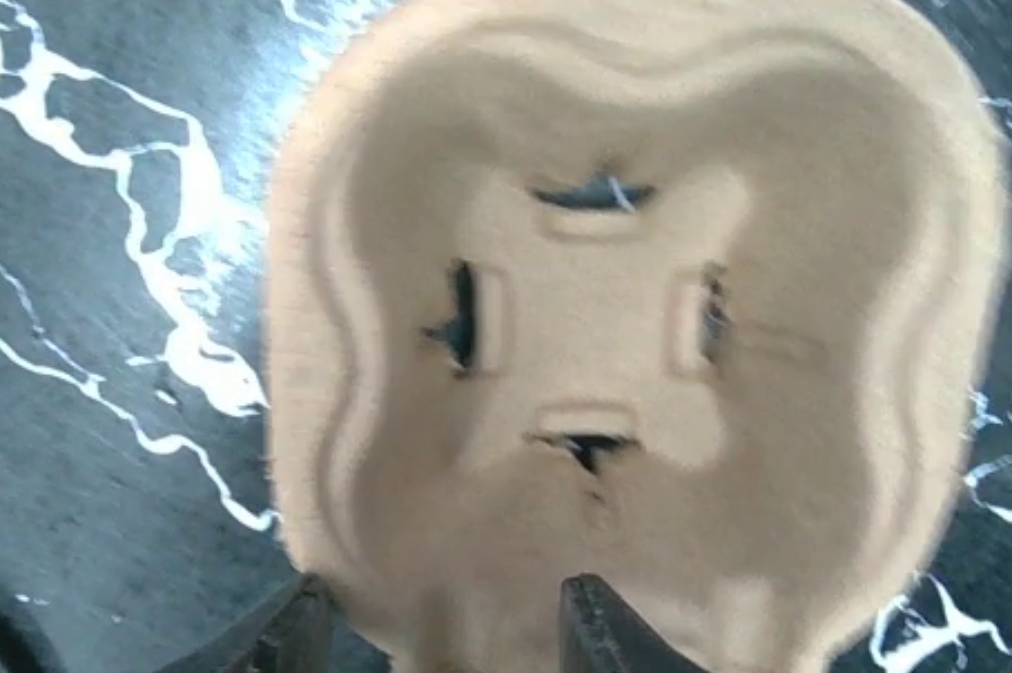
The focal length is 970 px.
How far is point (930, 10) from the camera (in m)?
0.174
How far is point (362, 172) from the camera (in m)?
0.135
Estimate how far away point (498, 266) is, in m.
0.175
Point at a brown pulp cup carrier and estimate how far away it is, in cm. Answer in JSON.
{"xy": [640, 203], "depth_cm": 17.2}
